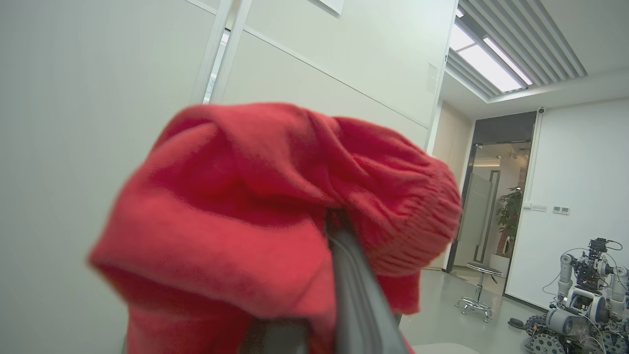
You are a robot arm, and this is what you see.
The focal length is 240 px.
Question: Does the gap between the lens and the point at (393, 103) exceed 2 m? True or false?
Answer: False

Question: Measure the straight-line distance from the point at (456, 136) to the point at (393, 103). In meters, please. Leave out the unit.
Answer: 3.327

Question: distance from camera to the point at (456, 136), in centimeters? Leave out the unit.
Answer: 383.4

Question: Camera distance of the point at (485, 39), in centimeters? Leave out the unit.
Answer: 254.4

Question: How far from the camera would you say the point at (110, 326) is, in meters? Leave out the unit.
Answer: 0.682

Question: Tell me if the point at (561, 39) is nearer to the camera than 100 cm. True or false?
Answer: False

